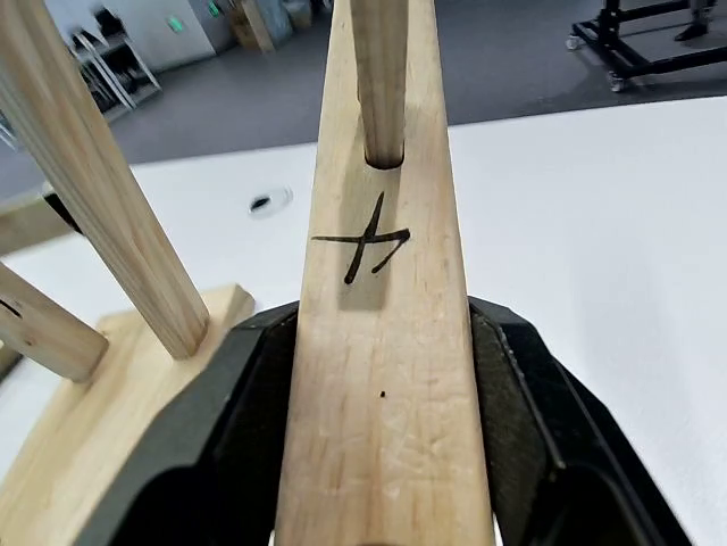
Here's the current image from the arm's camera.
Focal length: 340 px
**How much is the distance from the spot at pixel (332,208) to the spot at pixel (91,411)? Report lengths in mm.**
Best guess: 248 mm.

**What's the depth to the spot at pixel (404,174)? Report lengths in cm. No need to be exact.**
Close to 10 cm.

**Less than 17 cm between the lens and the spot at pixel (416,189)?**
yes

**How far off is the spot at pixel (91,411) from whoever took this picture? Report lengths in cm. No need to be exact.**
Close to 23 cm.

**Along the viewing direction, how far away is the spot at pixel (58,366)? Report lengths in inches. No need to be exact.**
10 in, roughly.

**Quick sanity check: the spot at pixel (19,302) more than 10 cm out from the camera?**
yes

